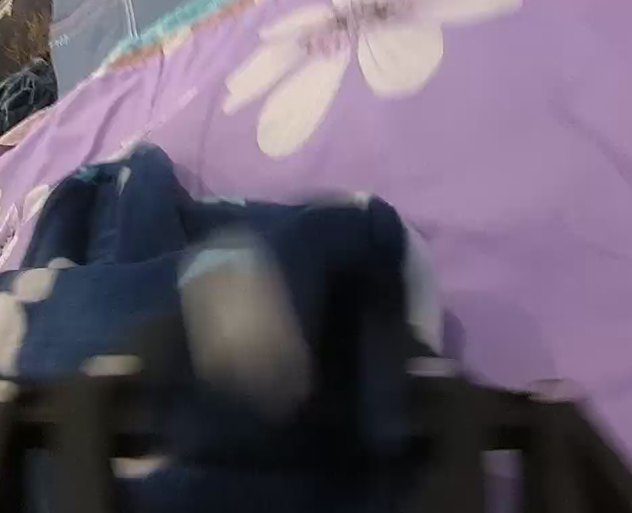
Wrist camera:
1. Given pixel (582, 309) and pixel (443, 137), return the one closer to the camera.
pixel (582, 309)
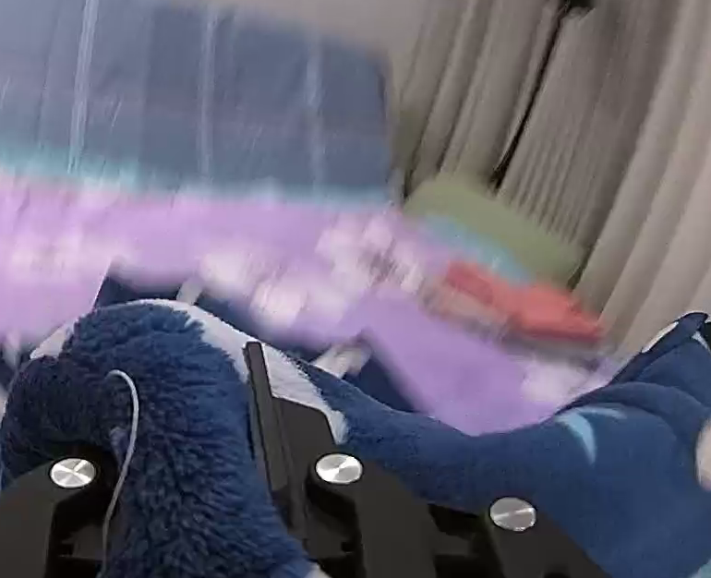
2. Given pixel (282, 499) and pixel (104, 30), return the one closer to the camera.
pixel (282, 499)
